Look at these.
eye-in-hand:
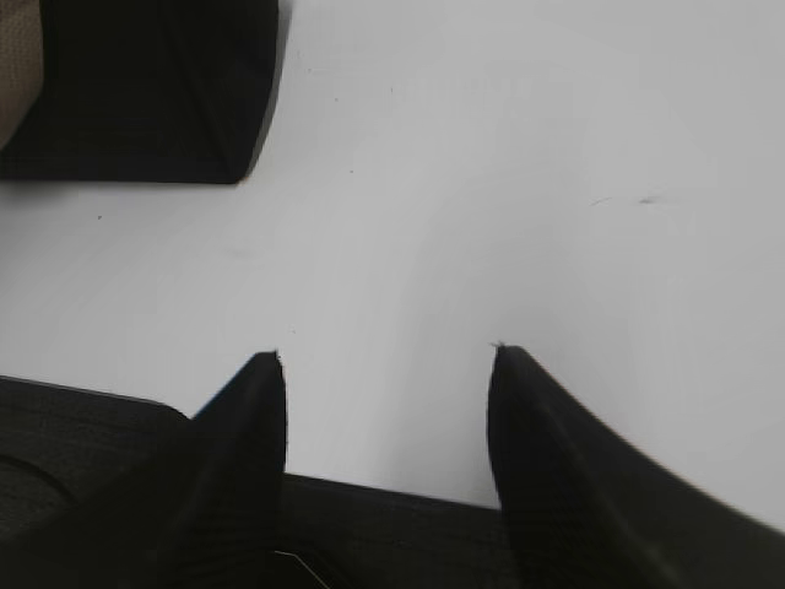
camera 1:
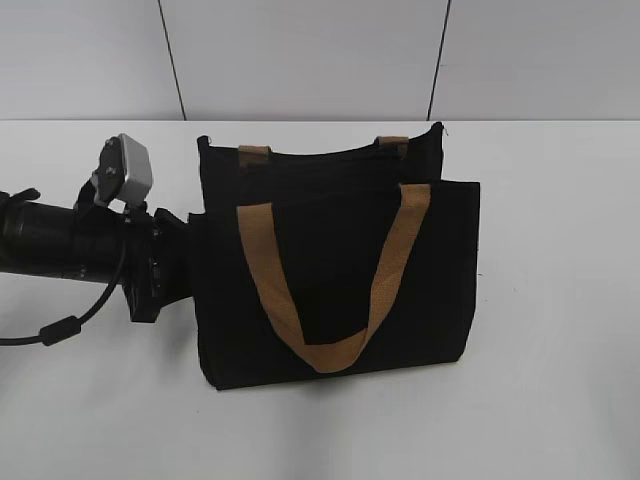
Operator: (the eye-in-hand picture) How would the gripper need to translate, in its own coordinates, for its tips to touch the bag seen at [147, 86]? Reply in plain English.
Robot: 11.5 centimetres to the left, 3.3 centimetres up and 21.5 centimetres forward from the fingertips.
